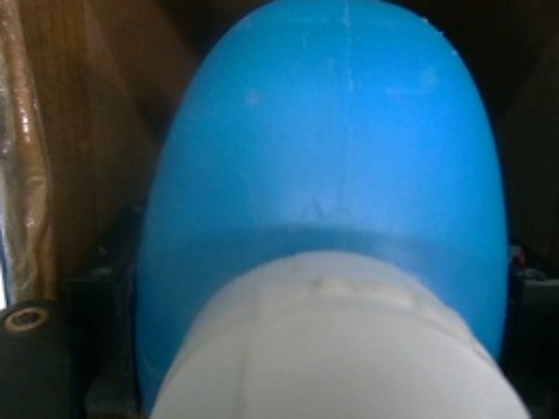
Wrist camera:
Question: So how far away from us is the blue-and-white bottle at (331, 189) in this picture? Measure in mm. No need to be exact. Return JSON.
Answer: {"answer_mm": 67}

Question: The spot at (45, 280) closer than 200 millimetres to the lens? Return JSON.
Answer: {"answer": true}

Question: What's the depth to the spot at (140, 295)? Measure in mm. No need to be exact. Return JSON.
Answer: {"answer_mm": 76}

Question: How much distance separates the camera from the spot at (534, 96)? Measure in mm. No need to be exact. Return JSON.
Answer: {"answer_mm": 106}

